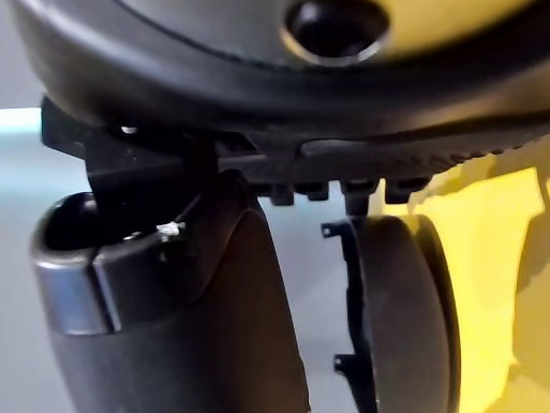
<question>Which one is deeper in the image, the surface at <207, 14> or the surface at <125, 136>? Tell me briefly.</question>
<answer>I think the surface at <125, 136>.</answer>
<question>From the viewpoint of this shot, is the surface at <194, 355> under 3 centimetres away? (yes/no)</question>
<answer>No.</answer>
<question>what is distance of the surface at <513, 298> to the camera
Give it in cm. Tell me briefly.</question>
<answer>Roughly 9.6 centimetres.</answer>
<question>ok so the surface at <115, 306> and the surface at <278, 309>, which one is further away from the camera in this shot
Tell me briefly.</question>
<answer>The surface at <278, 309> is deeper.</answer>
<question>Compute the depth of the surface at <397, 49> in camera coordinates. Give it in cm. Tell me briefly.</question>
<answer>About 5.0 centimetres.</answer>
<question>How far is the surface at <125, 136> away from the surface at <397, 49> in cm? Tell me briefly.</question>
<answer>Roughly 5.5 centimetres.</answer>
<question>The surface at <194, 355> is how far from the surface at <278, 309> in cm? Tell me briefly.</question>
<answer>I'd say 3.0 centimetres.</answer>
